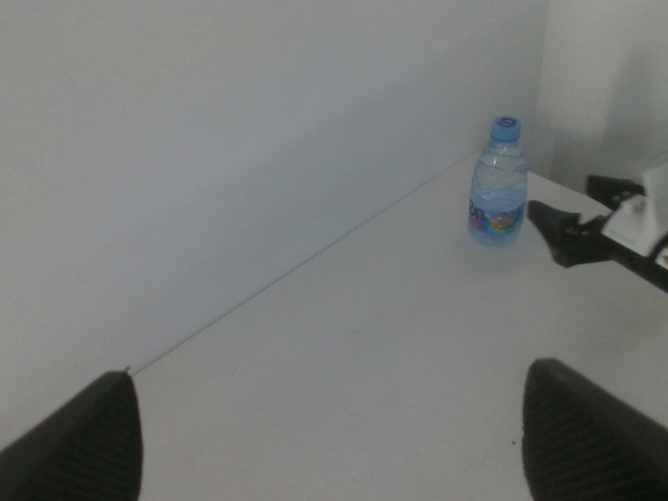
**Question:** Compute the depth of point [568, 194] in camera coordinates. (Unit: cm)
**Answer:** It's about 86.1 cm away.

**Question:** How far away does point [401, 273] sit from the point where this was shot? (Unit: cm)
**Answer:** It's roughly 78.8 cm from the lens.

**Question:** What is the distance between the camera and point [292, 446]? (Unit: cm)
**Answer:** 62.5 cm from the camera.

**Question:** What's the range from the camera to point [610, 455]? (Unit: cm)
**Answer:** Its depth is about 8.9 cm.

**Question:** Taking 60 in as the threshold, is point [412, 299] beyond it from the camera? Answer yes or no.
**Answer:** No.

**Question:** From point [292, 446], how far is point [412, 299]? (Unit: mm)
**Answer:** Approximately 230 mm.

